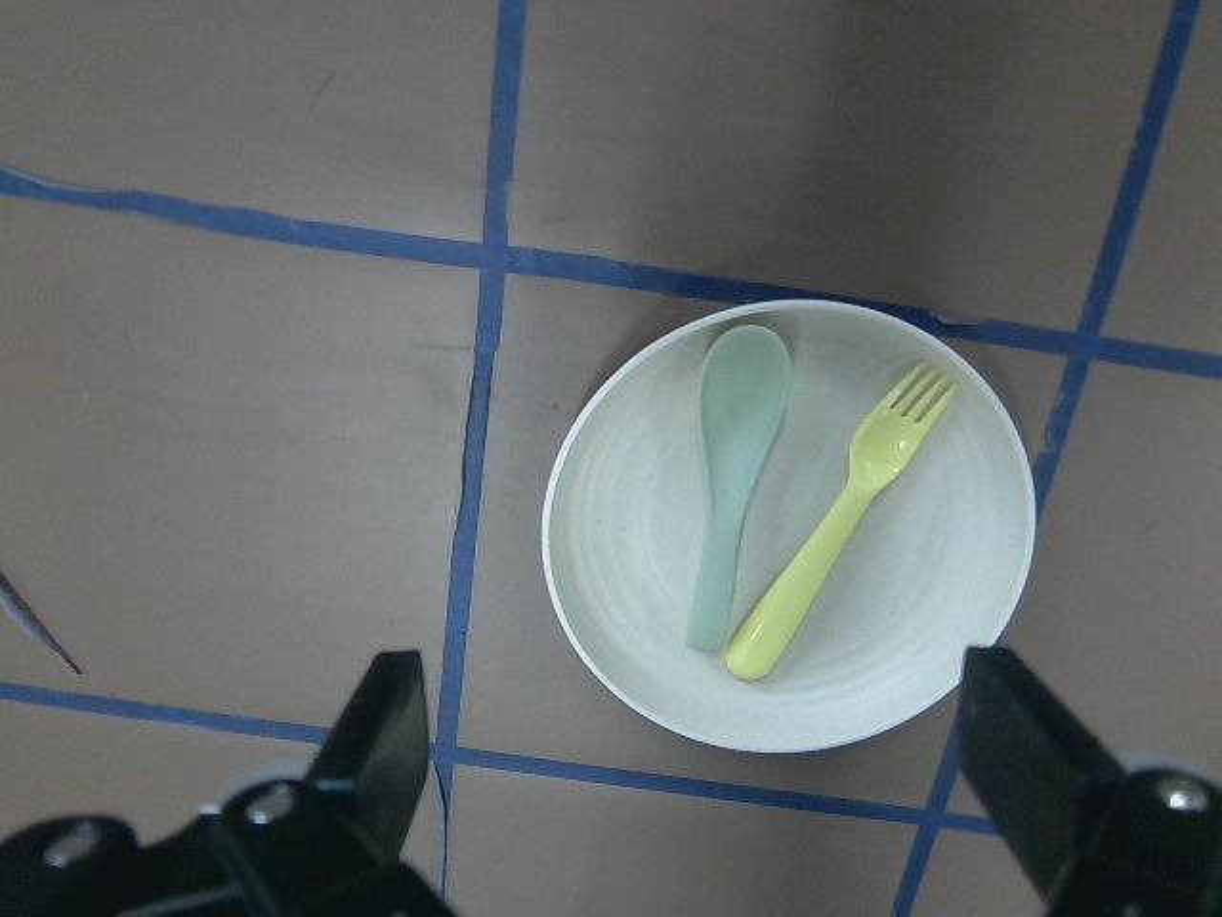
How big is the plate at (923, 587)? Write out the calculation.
True span ≈ 19.9 cm
Edges: (543, 526), (1033, 526)
Span in pixels = 1033 − 543 = 490 px
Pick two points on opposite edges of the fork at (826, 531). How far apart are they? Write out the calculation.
True span ≈ 15.7 cm
Edges: (733, 672), (934, 369)
Span in pixels = √((934 − 733)² + (672 − 369)²) = 364 px
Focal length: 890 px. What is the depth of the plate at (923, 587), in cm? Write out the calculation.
Distance = focal length × true span ÷ span in pixels = 890 × 19.9 ÷ 490 = 36.1 cm
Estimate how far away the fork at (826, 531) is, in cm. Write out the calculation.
Distance = focal length × true span ÷ span in pixels = 890 × 15.7 ÷ 364 = 38.4 cm
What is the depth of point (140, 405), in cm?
37.4
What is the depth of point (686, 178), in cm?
34.2
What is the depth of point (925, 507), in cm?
38.5
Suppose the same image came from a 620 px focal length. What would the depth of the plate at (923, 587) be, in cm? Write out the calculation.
Distance = focal length × true span ÷ span in pixels = 620 × 19.9 ÷ 490 = 25.2 cm
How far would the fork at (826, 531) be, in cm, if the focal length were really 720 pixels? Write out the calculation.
Distance = focal length × true span ÷ span in pixels = 720 × 15.7 ÷ 364 = 31.1 cm
